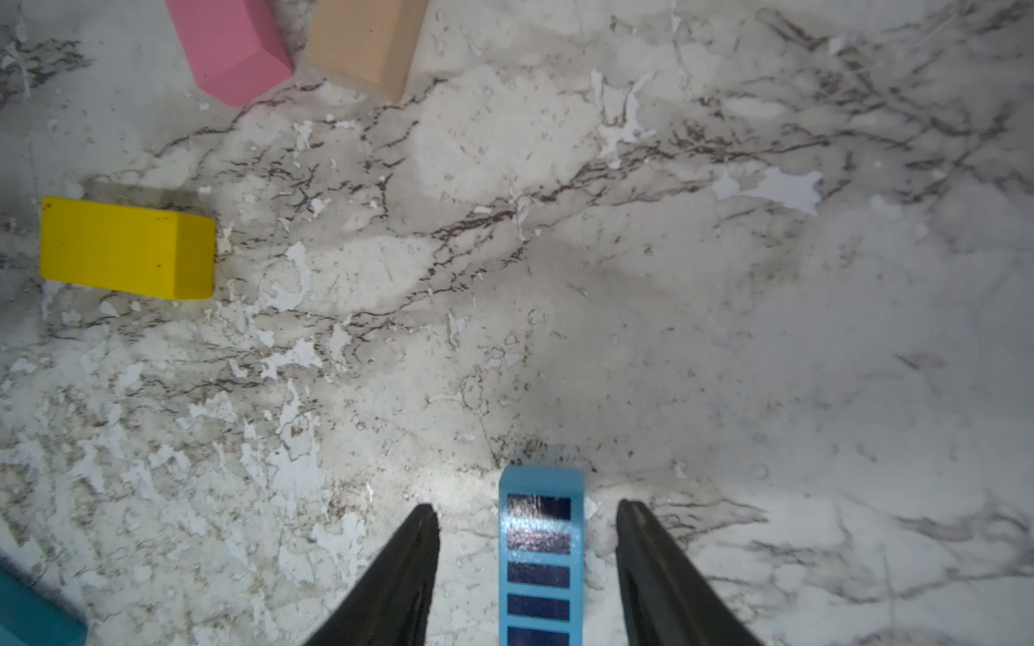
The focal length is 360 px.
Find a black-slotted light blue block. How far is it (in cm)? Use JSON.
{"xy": [539, 559], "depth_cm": 11.5}
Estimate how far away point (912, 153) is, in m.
0.114
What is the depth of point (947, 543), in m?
0.122
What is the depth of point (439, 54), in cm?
13.1
